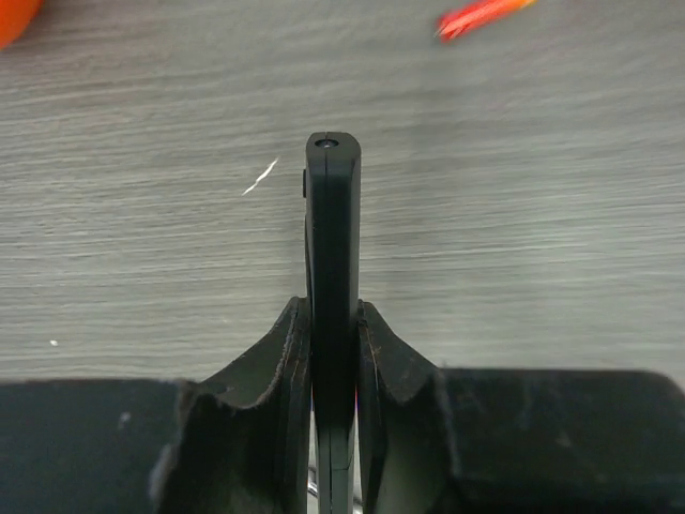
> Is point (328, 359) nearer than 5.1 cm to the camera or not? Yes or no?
No.
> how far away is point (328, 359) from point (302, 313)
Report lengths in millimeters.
20 mm.
